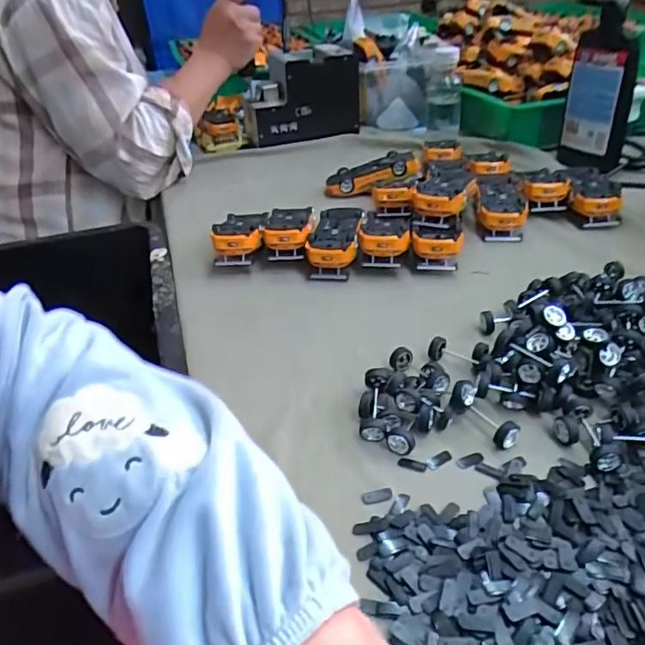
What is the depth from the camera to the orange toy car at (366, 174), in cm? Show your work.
Edge pixels: (324, 191), (420, 159)
Actual size across the view ≈ 13.8 cm
Size in the image = sqrt((420 - 324)^2 + (191 - 159)^2) = 101 px
Focal length ≈ 560 px
Distance from the camera = focal length * actual size / size in the image = 560 * 13.8 / 101 = 76.5 cm
